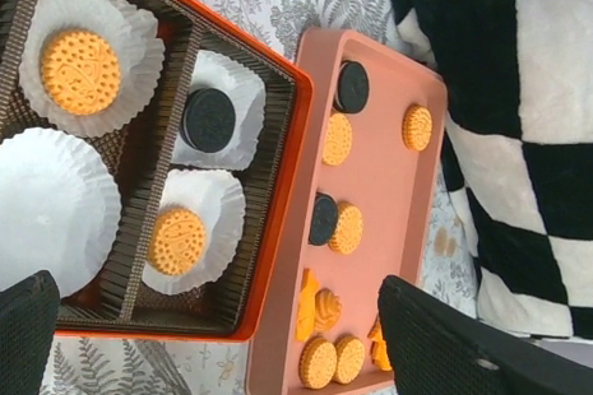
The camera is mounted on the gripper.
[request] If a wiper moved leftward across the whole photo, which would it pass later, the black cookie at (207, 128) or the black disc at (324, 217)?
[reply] the black cookie
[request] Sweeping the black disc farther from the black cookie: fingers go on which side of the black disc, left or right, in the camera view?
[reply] left
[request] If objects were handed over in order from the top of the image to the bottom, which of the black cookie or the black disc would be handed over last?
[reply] the black disc
